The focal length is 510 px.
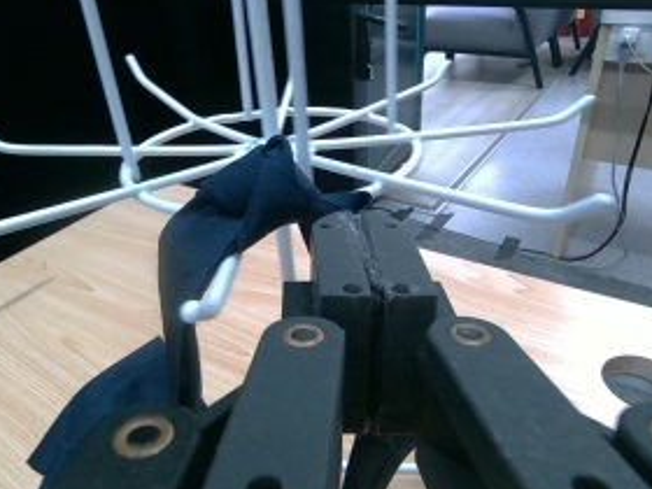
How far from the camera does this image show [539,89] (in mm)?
2904

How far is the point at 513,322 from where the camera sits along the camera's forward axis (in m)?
0.38

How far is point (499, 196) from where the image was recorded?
1868 millimetres

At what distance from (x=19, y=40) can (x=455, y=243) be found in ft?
4.24

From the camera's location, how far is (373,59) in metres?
1.52

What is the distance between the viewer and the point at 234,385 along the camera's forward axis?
0.35 meters

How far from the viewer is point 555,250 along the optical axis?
1557 millimetres

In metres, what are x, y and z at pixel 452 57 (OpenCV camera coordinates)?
(0.912, -1.349, 3.612)

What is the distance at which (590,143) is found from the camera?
1332 mm

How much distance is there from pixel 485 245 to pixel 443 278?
1252 mm

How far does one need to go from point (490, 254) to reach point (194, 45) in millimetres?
1058

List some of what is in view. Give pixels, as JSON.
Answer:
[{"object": "cloth", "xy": [224, 231]}]

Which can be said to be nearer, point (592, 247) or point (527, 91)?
point (592, 247)

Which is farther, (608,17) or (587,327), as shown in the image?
(608,17)

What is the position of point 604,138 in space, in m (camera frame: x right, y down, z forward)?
(0.719, -0.274, 1.309)

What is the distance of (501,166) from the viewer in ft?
6.84

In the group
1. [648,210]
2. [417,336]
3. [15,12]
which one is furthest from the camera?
[648,210]

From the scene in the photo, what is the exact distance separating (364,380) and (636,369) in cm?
33.2
